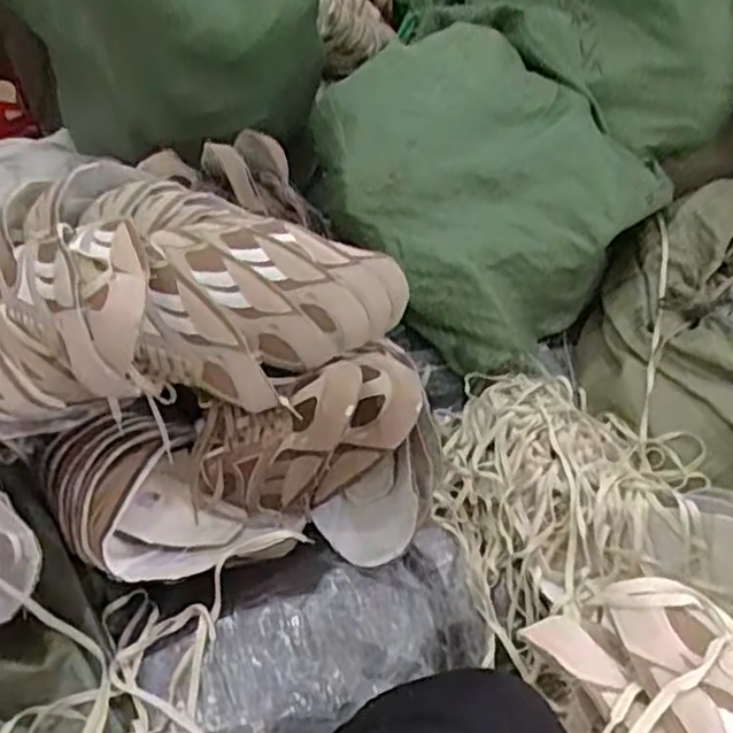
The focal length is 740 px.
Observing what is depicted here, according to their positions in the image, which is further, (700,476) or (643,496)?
(700,476)

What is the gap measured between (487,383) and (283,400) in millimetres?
396

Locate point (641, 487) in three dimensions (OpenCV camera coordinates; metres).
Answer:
(0.305, 0.134, 0.825)

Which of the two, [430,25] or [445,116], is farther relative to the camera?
[430,25]

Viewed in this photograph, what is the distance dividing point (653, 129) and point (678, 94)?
6.9 centimetres

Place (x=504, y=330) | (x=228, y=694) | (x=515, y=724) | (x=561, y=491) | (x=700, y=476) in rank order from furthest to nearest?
(x=504, y=330), (x=700, y=476), (x=561, y=491), (x=228, y=694), (x=515, y=724)

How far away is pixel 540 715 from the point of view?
39.5 cm

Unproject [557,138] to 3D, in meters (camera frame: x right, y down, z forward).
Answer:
(0.282, -0.337, 1.098)

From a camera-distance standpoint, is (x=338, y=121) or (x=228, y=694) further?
(x=338, y=121)

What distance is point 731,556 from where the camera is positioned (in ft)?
2.431

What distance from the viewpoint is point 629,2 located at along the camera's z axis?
4.119 feet

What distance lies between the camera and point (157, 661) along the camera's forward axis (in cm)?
69.1

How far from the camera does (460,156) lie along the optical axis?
1061mm

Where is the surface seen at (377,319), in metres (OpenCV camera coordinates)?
(0.012, -0.050, 0.802)

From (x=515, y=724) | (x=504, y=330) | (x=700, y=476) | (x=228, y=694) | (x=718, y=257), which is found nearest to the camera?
(x=515, y=724)

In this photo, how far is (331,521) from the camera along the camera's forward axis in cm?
79.2

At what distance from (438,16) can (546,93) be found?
26.7 cm

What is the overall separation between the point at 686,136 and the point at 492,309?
1.903ft

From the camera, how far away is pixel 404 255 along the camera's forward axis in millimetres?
1066

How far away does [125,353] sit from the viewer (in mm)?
638

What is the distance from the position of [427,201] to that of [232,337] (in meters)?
0.445

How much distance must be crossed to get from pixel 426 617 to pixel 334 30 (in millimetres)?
1889

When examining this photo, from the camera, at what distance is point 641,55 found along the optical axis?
1274 mm
